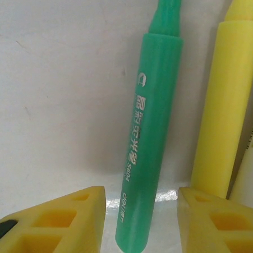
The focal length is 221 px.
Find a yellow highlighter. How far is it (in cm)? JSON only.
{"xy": [229, 96], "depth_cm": 7.5}
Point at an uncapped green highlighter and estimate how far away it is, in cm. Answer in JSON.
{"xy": [151, 130], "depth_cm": 8.1}
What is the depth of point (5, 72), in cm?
9.4
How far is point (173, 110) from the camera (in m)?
0.092
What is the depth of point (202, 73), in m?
0.087
